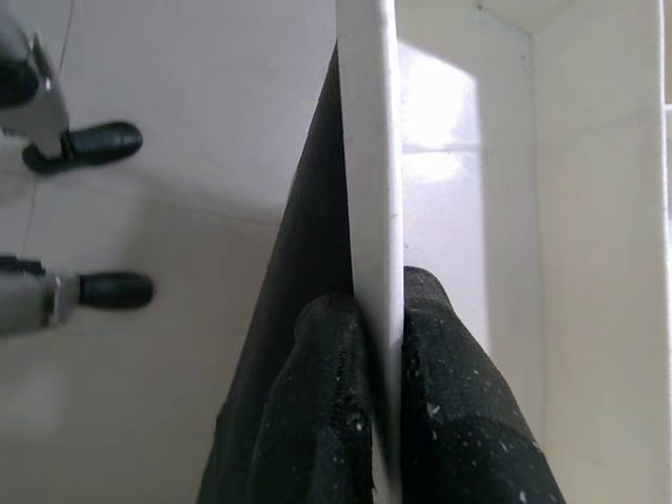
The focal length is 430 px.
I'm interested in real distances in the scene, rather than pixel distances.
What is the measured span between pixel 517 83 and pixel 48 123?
0.520 m

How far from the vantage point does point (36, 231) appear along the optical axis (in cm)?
64.9

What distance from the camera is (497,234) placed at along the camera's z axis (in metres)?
0.183

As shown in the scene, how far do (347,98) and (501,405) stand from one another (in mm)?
58

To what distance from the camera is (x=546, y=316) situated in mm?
203

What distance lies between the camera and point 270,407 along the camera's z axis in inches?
2.49

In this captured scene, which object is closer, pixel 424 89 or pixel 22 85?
pixel 424 89

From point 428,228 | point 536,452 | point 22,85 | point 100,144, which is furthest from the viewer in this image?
point 100,144

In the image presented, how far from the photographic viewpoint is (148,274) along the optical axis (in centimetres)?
69.2

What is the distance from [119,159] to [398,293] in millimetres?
716

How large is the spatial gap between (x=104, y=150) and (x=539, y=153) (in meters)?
0.642

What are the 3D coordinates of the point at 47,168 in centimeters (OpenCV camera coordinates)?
(-43.1, -11.7, 63.3)

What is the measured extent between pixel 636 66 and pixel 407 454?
192mm

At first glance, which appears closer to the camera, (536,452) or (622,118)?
(536,452)

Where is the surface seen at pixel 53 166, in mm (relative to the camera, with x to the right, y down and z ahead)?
(-422, -120, 632)

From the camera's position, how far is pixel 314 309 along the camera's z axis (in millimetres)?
76

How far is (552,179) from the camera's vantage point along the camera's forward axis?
0.663 feet

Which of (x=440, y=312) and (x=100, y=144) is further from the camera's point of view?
(x=100, y=144)

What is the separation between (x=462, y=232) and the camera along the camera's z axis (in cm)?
17.1

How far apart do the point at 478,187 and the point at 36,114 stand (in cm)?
49.2

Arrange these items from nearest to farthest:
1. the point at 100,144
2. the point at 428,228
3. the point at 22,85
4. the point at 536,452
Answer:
1. the point at 536,452
2. the point at 428,228
3. the point at 22,85
4. the point at 100,144

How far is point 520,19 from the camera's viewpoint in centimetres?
19.5

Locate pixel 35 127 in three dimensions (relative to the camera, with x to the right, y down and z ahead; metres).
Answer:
(-0.350, -0.139, 0.494)
